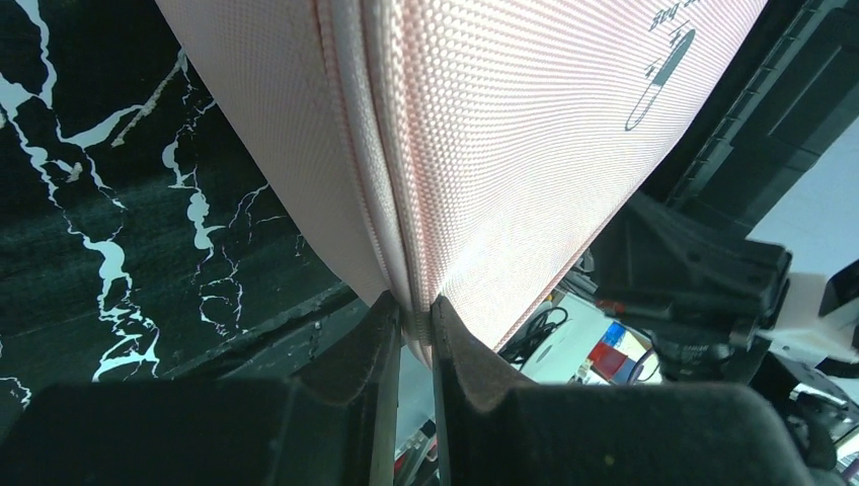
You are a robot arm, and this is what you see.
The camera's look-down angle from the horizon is 23°.
